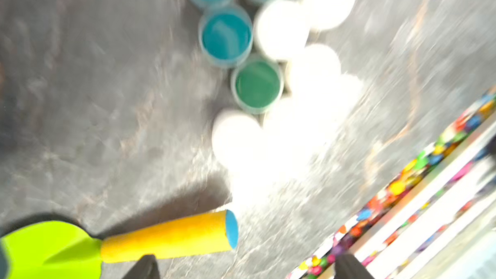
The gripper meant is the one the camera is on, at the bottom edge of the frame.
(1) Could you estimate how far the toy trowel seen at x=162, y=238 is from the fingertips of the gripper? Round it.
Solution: Close to 12 centimetres.
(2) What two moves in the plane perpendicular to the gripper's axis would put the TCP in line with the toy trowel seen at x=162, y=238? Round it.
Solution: Shift 6 centimetres to the left and 7 centimetres down.
